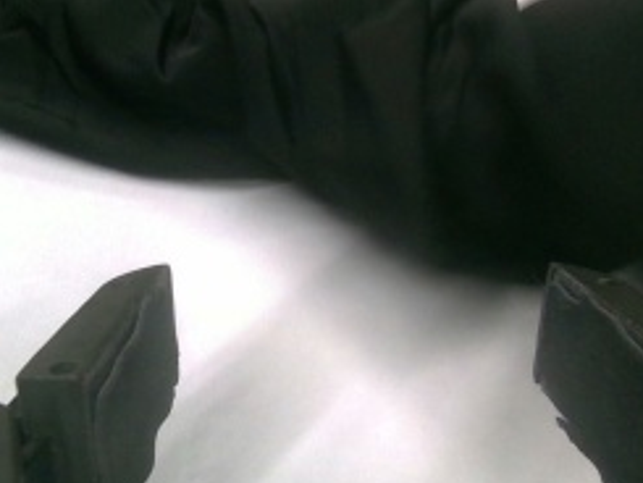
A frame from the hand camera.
point (394, 143) camera range = 15.6 cm.
point (444, 216) to point (394, 143) straight line = 2.7 cm.
point (568, 481) to point (526, 468) straight line = 1.2 cm.
point (80, 392) distance from lens = 6.2 cm.
measured depth of point (444, 216) = 16.6 cm.
distance camera to point (203, 416) = 13.5 cm.
depth to point (224, 17) = 16.2 cm.
depth of point (526, 468) = 14.8 cm.
